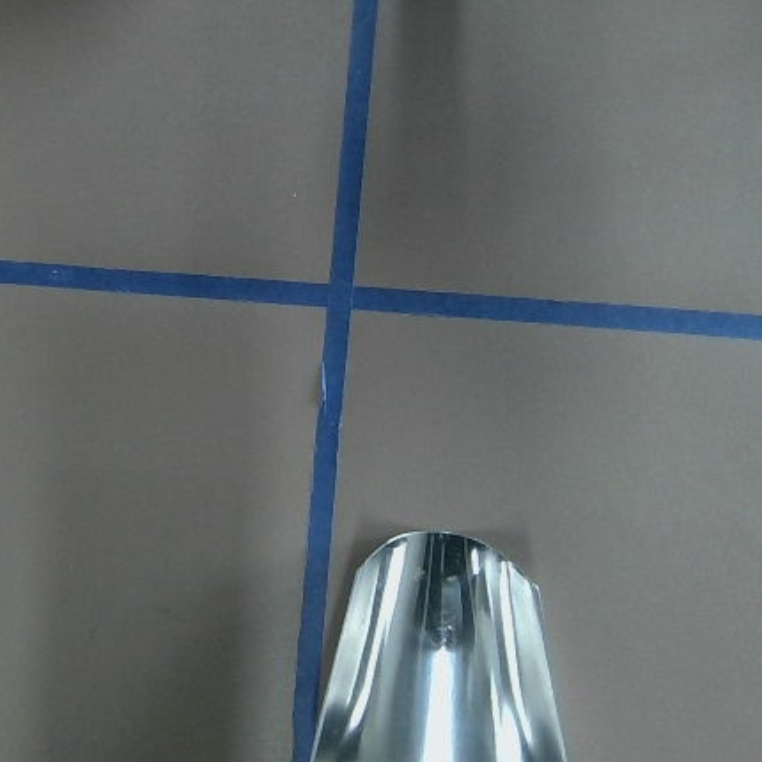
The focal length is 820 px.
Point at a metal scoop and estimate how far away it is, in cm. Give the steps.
Location: (438, 704)
Edges: (334, 661), (546, 661)
Span in pixels = 546 - 334 = 212 px
Physical span ≈ 8.3 cm
Depth = focal length · physical span / span in pixels = 820 · 8.3 / 212 = 32.1 cm
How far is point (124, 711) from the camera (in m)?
0.350
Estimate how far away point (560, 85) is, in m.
0.338
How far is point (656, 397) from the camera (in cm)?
33.3
